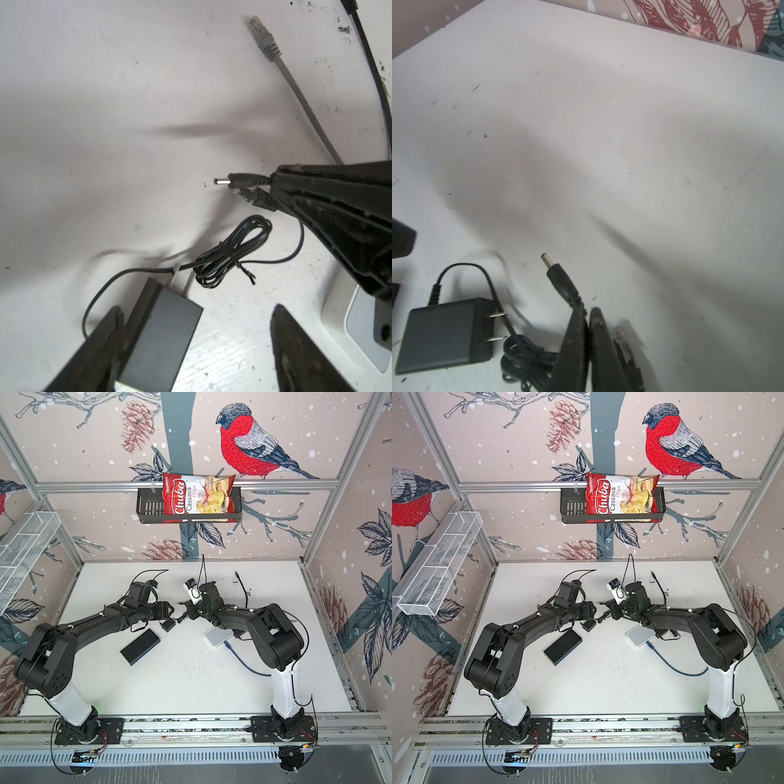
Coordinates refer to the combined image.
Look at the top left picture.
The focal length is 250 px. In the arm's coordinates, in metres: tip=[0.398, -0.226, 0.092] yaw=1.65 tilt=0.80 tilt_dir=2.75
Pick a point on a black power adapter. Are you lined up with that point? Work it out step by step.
Black power adapter: at (162, 335)
Where the gripper would land if lowered straight down: (153, 290)
Error right in the image: about 0.006 m
Error up in the image: about -0.023 m
Image right, in the arm's axes = (cos(yaw), sin(yaw)) = (cos(1.65), sin(1.65)) = (-0.079, 0.997)
Image up, in the arm's axes = (-sin(yaw), cos(yaw)) = (-0.997, -0.079)
Move = error right * image right + error up * image up = 0.006 * (-0.079, 0.997) + (-0.023) * (-0.997, -0.079) = (0.022, 0.008) m
New position = tip + move = (0.398, -0.226) + (0.022, 0.008) = (0.420, -0.218) m
Distance to move = sqrt(0.022^2 + 0.008^2) = 0.023 m
Lined up (within 0.02 m)? 0.023 >= 0.02, so no
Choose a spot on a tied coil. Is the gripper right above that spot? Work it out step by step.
Tied coil: at (229, 254)
Where the gripper would land if lowered straight down: (153, 290)
Error right in the image: about 0.054 m
Error up in the image: about 0.018 m
Image right, in the arm's axes = (cos(yaw), sin(yaw)) = (cos(1.65), sin(1.65)) = (-0.079, 0.997)
Image up, in the arm's axes = (-sin(yaw), cos(yaw)) = (-0.997, -0.079)
Move = error right * image right + error up * image up = 0.054 * (-0.079, 0.997) + 0.018 * (-0.997, -0.079) = (-0.022, 0.052) m
New position = tip + move = (0.398, -0.226) + (-0.022, 0.052) = (0.376, -0.174) m
Distance to move = sqrt((-0.022)^2 + 0.052^2) = 0.056 m
Lined up (within 0.02 m)? 0.056 >= 0.02, so no
